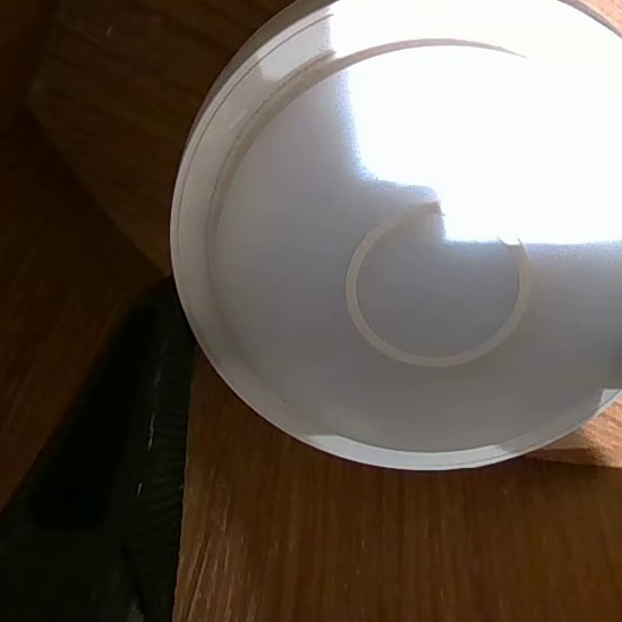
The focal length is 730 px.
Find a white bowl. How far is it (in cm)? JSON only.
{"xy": [442, 201], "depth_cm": 9.1}
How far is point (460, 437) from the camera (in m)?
0.112
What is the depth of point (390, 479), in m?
0.215
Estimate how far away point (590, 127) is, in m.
0.087
